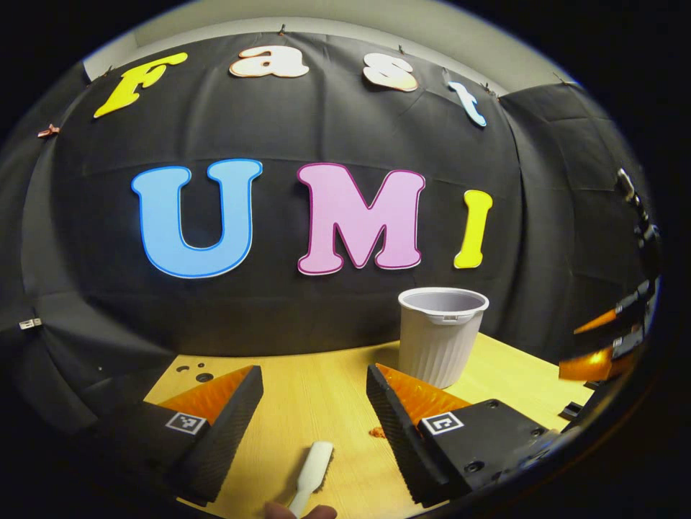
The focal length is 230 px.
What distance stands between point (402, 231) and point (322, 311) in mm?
304

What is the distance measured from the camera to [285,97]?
410 mm

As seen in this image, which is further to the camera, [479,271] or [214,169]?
[479,271]

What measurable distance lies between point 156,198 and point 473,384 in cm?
91.0

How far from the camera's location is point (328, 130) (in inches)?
18.18

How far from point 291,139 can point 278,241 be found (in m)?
0.27

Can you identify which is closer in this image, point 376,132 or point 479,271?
point 376,132

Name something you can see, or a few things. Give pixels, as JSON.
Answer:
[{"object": "small broom", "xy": [311, 472]}, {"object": "orange scrap", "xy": [377, 432]}]

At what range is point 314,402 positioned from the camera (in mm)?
413

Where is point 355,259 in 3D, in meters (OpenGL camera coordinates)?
(0.024, -0.001, -0.548)

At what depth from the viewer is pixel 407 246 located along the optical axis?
0.58 metres

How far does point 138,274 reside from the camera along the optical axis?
1.257ft

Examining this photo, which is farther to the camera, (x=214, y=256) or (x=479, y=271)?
(x=479, y=271)

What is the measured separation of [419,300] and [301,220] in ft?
1.17

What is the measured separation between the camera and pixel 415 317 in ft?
1.40

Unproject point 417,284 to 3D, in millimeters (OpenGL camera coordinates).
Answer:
(207, -78, -629)

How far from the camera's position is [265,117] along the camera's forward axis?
41.0cm

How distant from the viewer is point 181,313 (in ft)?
1.46
